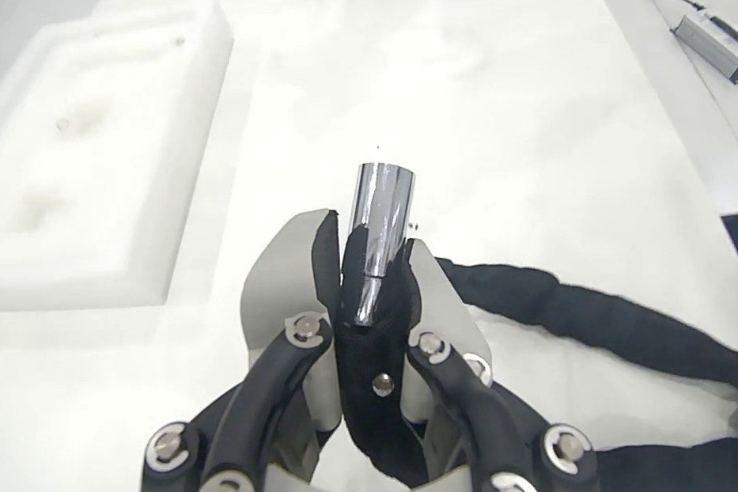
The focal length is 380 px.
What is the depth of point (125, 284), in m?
0.231
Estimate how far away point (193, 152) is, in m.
0.306
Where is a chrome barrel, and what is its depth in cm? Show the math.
Location: (381, 206)
Opposite edges: (362, 326), (389, 163)
Apparent size = √((389 - 362)² + (326 - 163)²) = 165 px
True size ≈ 5.4 cm
Depth = focal length × true size / apparent size = 380 × 5.4 / 165 = 12.4 cm
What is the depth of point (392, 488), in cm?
19.2
